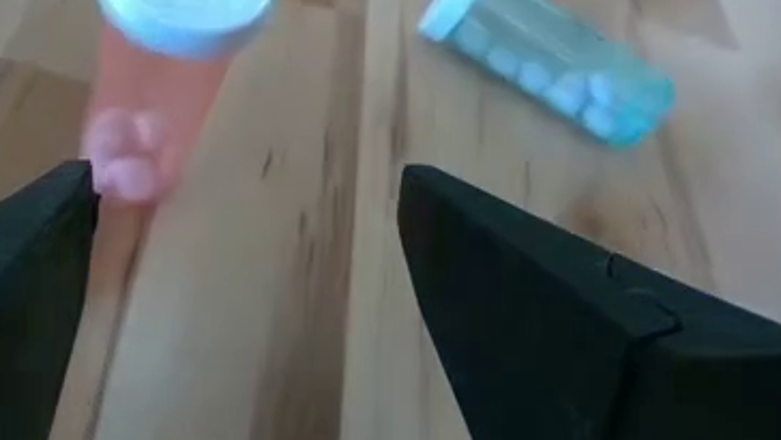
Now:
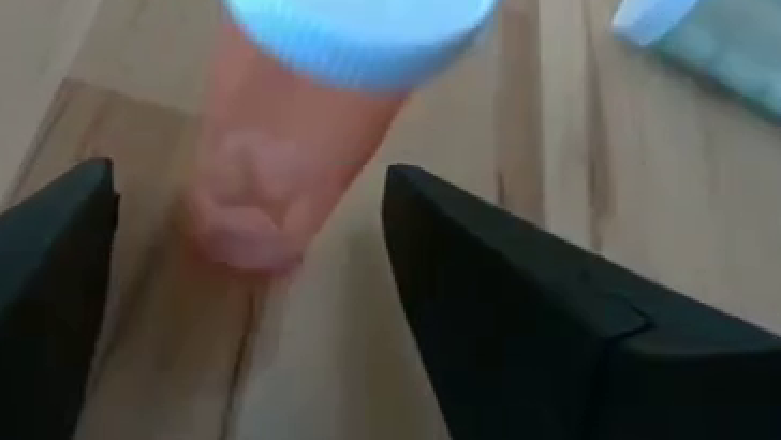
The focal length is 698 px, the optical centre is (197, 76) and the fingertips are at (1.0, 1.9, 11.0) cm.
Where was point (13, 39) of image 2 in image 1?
out of view
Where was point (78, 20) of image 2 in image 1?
[10, 11]
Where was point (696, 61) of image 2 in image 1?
[473, 53]
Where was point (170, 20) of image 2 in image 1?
[81, 13]
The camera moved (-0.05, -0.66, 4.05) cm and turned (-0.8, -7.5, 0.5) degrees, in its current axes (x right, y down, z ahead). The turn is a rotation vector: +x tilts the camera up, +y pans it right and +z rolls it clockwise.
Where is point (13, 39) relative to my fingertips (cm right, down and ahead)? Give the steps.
Same point in image 1: out of view, so can't triangulate
Estimated depth ≈ 12.8 cm
Right of the camera = (x - centre x) × depth / focal length = (13 - 197) × 12.8 / 698 = -3.4 cm
Down from the camera = (y - centre y) × depth / focal length = (39 - 76) × 12.8 / 698 = -0.7 cm
From the fingertips = (right, down, depth) - fingertips = (-3.4, -0.7, 12.8) - (1.0, 1.9, 11.0) = (-4.4, -2.6, 1.8) cm
Between the fingers? no
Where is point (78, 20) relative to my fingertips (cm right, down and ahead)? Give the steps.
Same point in image 1: (10, 11)
Lens distortion: small
With the camera's turn undone = (10, 11) rotated by (0.8, 7.5, -0.5) degrees = (104, 4)
Shift in x = 104 - 78 = 26 px
Pixels from centre = 104 - 197 = -93 px
Depth = (focal length × move right - pixels from centre × move ahead) / shift = (698 × (-0.05) - (-93) × 4.05) / 26 = (-34.9 - (-376.65)) / 26 = 341.75 / 26 = 13.1 cm
Right of the camera = (x - centre x) × depth / focal length = (78 - 197) × 13.1 / 698 = -2.2 cm
Down from the camera = (y - centre y) × depth / focal length = (20 - 76) × 13.1 / 698 = -1.1 cm
From the fingertips = (right, down, depth) - fingertips = (-2.2, -1.1, 13.1) - (1.0, 1.9, 11.0) = (-3.2, -3.0, 2.1) cm
Between the fingers? no
